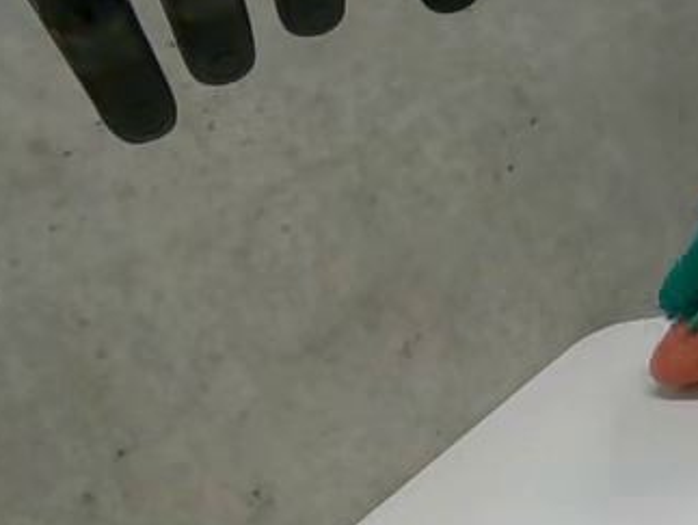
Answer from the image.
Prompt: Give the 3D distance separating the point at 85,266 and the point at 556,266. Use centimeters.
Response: Approximately 50.7 cm

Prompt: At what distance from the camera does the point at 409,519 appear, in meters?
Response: Approximately 0.701 m

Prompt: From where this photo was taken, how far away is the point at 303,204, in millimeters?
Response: Approximately 801 mm

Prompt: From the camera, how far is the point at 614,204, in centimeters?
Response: Approximately 101.9 cm

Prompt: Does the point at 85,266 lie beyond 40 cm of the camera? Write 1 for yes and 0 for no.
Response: 1

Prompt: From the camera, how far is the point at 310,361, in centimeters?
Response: Approximately 77.1 cm

